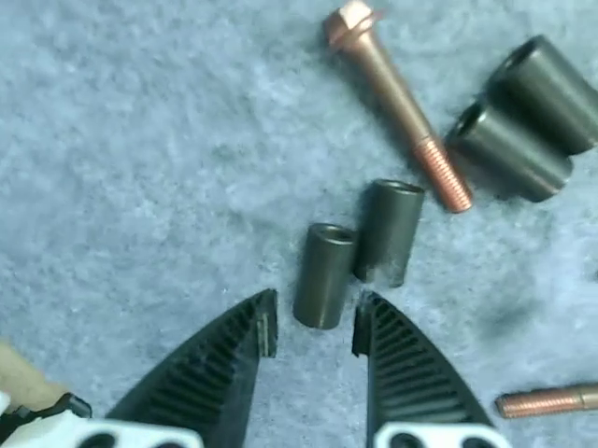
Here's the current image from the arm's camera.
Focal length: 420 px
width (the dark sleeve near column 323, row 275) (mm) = 17
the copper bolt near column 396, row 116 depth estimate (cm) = 13.2
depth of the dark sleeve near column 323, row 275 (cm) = 14.1
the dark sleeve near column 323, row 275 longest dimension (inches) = 1.4
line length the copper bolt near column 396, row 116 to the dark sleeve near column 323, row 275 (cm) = 5.7
